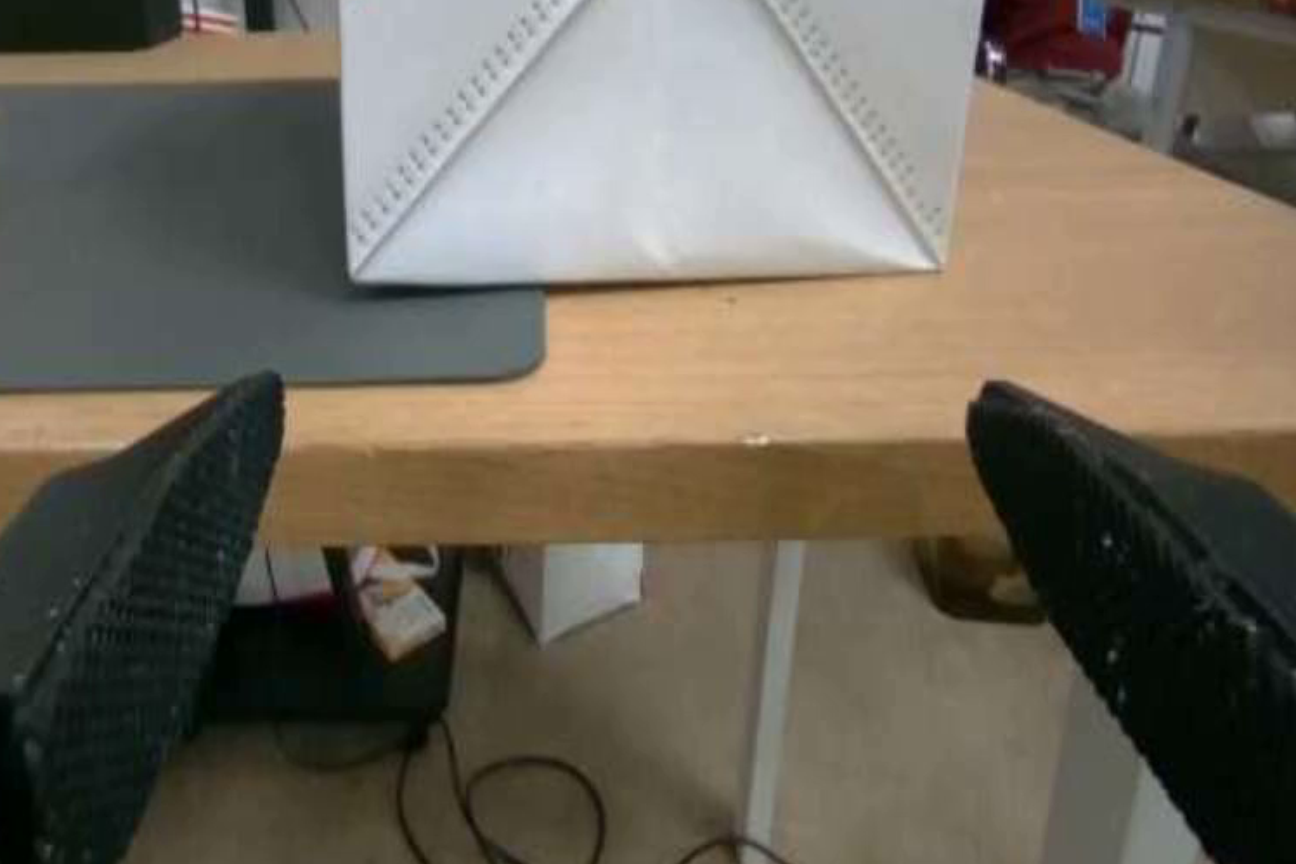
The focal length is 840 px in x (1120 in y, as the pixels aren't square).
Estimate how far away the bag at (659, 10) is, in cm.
25.6
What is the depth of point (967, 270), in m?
0.27
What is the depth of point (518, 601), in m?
1.41
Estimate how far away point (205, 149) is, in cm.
40.2
